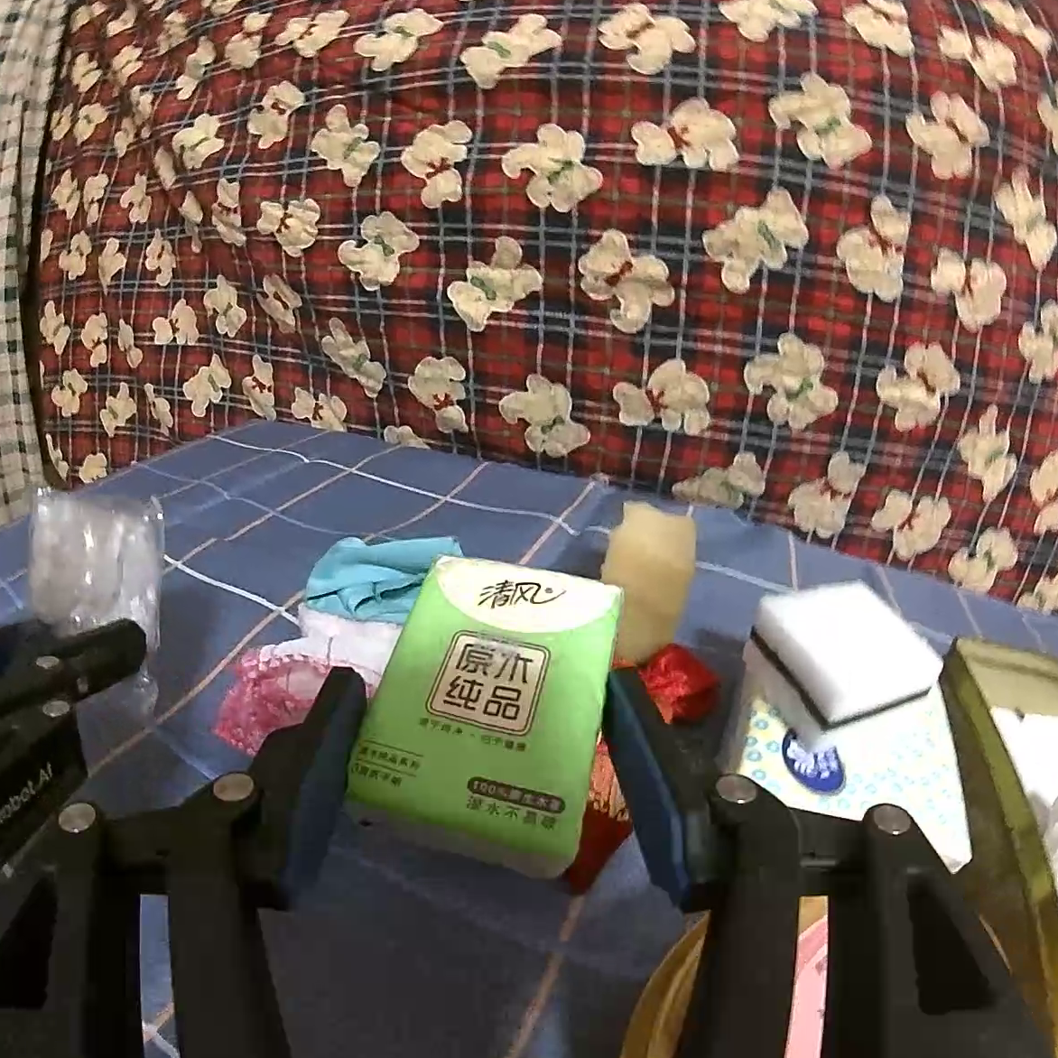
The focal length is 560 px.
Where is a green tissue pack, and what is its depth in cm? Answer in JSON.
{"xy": [481, 727], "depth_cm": 10.4}
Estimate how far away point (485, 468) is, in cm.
46.5
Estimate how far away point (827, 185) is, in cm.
27.2
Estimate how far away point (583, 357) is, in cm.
40.4
